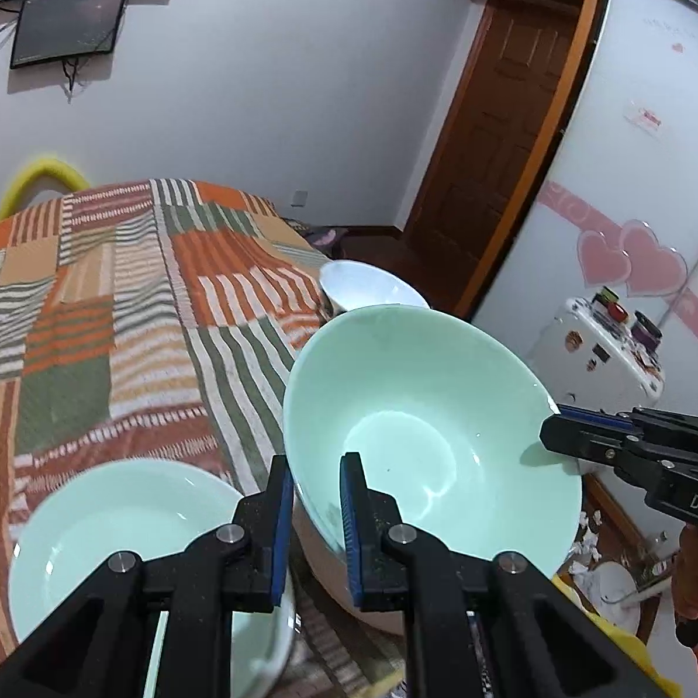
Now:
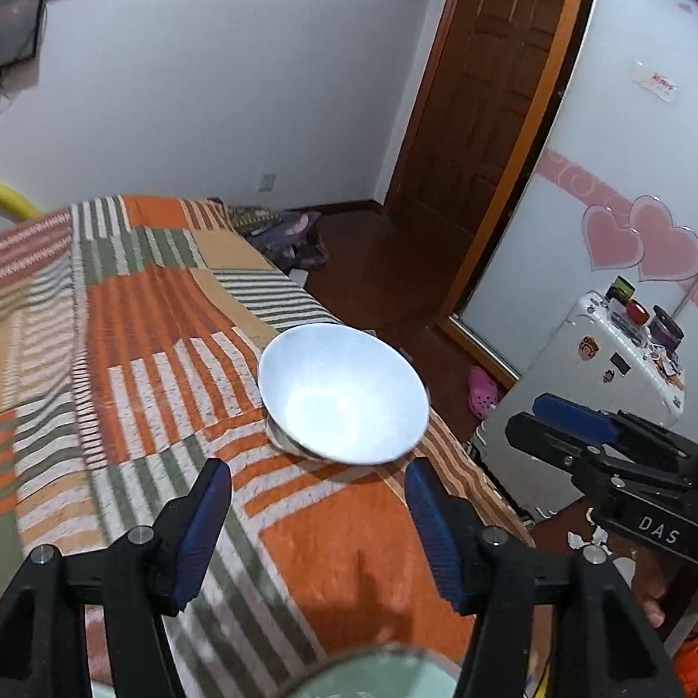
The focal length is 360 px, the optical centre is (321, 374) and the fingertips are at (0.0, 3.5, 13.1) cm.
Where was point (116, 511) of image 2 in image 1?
[205, 351]
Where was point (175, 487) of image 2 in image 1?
[251, 344]
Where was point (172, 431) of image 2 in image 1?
[249, 314]
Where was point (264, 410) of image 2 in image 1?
[317, 307]
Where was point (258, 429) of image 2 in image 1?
[313, 318]
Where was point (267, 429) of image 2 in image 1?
[320, 315]
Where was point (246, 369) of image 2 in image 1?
[304, 287]
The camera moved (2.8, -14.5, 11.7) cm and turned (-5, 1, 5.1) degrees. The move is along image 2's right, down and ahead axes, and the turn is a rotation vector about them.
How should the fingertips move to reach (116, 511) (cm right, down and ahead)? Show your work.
In image 1: (205, 351)
Lens distortion: too large to triangulate
Estimated depth ≈ 22.3 cm
Right of the camera ≈ -15.3 cm
Down from the camera ≈ 10.3 cm
Offset = (right, down, depth) − fingertips = (-15.3, 10.3, 22.3) − (0.0, 3.5, 13.1) = (-15.3, 6.8, 9.2) cm
Between the fingers? no
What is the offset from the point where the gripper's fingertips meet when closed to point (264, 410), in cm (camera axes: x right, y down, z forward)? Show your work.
In image 1: (317, 307)
Lens distortion: small
Corrected for the turn = (317, 307) rotated by (5, -1, -5.1) degrees = (303, 275)
Shift in y = 275 − 410 = -135 px
Pixels from centre = 275 − 374 = -99 px
Depth = (focal length × move down − pixels from centre × move ahead) ÷ shift = (360 × (-14.5) − (-99) × 11.7) ÷ (-135) = (-5220 − (-1158.3)) ÷ (-135) = -4061.7 ÷ (-135) = 30.1 cm
Right of the camera = (x − centre x) × depth ÷ focal length = (264 − 321) × 30.1 ÷ 360 = -4.8 cm
Down from the camera = (y − centre y) × depth ÷ focal length = (410 − 374) × 30.1 ÷ 360 = 3.0 cm
Offset = (right, down, depth) − fingertips = (-4.8, 3.0, 30.1) − (0.0, 3.5, 13.1) = (-4.8, -0.5, 17.0) cm
Between the fingers? no
